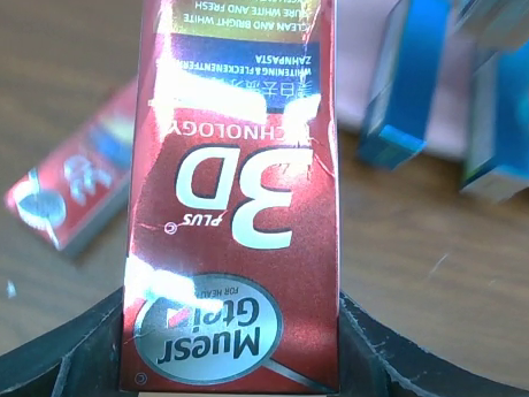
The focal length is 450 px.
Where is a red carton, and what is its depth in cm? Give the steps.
Location: (232, 279)
Endpoints: (134, 165), (336, 167)
Apparent size = sqrt((336 - 134)**2 + (167 - 165)**2) = 202 px
Real size ~ 5.4 cm
Distance = focal length * real size / apparent size = 450 * 5.4 / 202 = 12.0 cm
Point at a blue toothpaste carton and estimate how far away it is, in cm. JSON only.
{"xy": [500, 152], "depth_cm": 38.8}
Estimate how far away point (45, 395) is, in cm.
7.2
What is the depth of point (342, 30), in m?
0.456
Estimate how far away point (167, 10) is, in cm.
12.6
